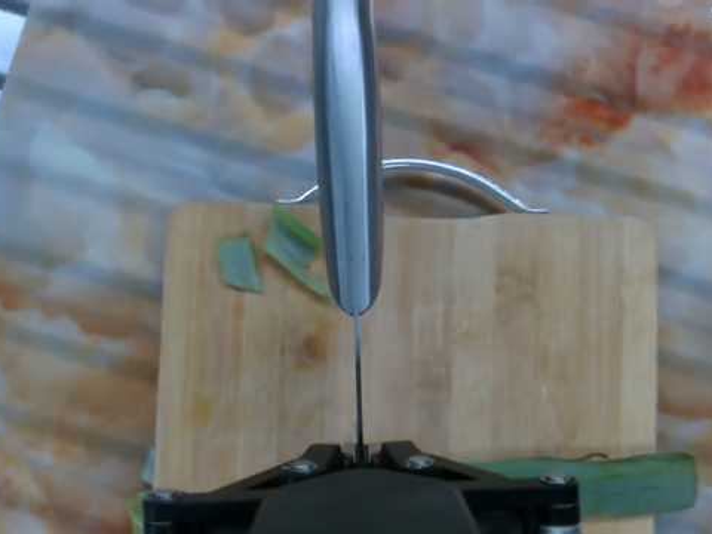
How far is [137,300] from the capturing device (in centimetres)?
33.8

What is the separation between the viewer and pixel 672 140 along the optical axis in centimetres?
34.2

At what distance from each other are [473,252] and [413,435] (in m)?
0.092

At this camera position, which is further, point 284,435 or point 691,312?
point 691,312

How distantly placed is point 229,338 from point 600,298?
179mm

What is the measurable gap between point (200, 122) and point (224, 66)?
0.031m

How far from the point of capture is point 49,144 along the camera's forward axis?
13.48 inches

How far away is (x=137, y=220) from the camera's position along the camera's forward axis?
34.0 cm

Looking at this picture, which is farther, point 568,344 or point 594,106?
point 594,106

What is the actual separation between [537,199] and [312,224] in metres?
0.116

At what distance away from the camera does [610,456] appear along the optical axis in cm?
31.6

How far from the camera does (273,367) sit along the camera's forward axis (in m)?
0.319

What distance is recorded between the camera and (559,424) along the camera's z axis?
0.317 m

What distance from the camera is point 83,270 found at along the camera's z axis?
339 millimetres

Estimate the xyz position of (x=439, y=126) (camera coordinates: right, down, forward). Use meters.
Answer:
(0.043, -0.072, 0.343)

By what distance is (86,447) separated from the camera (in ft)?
1.099

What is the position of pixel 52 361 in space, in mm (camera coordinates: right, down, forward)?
(-151, 47, 337)

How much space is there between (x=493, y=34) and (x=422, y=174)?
81 millimetres

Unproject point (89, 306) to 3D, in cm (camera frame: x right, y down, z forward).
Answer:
(-13.3, 2.0, 33.8)

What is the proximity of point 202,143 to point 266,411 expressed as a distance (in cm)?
13.8
